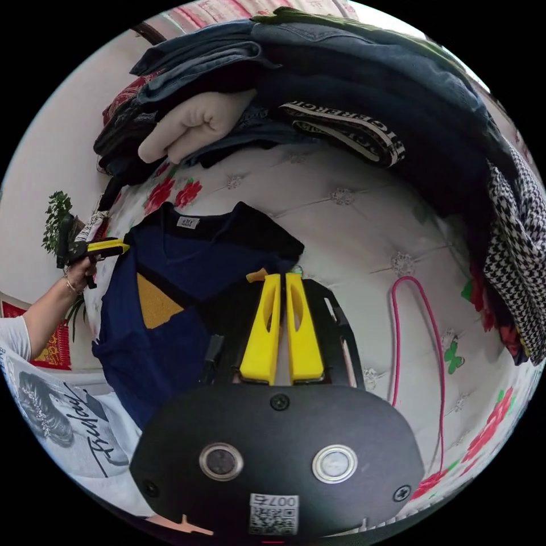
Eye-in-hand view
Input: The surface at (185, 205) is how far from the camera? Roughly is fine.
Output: around 30 centimetres
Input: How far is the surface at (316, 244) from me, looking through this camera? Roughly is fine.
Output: around 19 centimetres
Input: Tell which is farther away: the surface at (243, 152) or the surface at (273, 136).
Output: the surface at (243, 152)
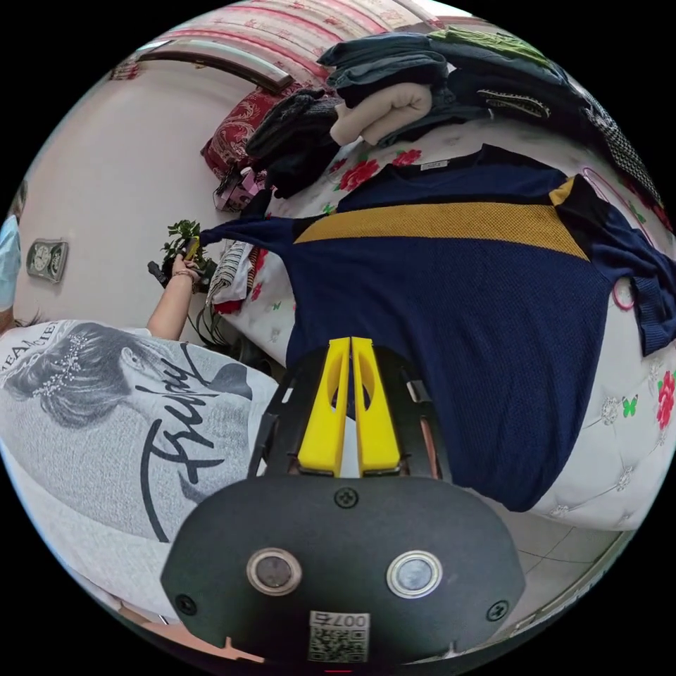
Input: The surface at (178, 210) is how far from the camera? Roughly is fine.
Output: around 100 centimetres
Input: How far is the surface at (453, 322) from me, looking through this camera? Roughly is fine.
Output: around 24 centimetres
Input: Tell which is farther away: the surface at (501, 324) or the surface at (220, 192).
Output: the surface at (220, 192)
